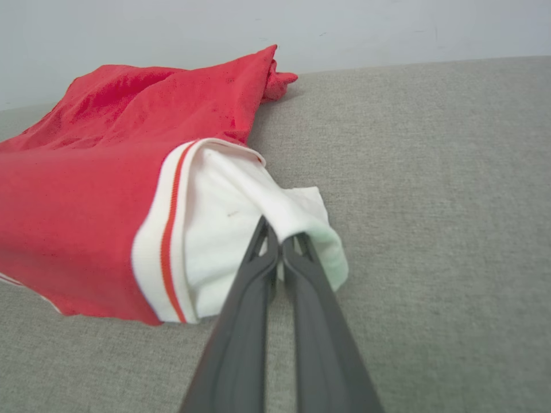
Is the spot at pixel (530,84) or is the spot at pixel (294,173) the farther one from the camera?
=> the spot at pixel (530,84)
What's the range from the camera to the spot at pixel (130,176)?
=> 13.2 centimetres
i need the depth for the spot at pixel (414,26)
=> 39.6 centimetres
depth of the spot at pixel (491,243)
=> 15.5 centimetres
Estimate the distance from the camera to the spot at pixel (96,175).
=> 13.7 centimetres
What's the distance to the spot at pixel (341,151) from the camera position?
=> 21.6 centimetres
